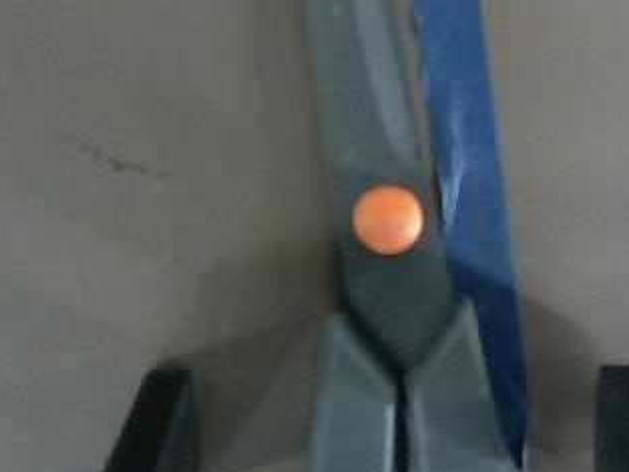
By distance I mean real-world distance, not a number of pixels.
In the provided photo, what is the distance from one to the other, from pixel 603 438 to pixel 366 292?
1.83 inches

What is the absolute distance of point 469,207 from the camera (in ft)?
0.47

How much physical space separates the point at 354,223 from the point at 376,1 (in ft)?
0.11

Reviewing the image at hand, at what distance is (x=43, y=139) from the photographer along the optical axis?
14.1cm

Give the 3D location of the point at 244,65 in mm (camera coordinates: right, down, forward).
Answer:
(-11, -26, 139)

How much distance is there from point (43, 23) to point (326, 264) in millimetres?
57

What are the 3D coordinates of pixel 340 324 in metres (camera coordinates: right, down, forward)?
(0.004, 0.014, 0.146)

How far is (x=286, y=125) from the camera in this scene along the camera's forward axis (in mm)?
142

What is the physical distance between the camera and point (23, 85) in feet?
0.46

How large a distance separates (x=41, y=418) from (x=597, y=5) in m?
0.11

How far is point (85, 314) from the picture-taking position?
0.15 m

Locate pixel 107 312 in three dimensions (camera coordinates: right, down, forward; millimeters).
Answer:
(-33, 12, 148)

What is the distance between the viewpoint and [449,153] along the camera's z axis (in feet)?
0.47

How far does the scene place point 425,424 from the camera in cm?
14.5

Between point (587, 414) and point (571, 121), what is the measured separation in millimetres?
49

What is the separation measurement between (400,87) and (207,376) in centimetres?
5.5

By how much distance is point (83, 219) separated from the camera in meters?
0.14

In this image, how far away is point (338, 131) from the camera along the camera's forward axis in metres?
0.14
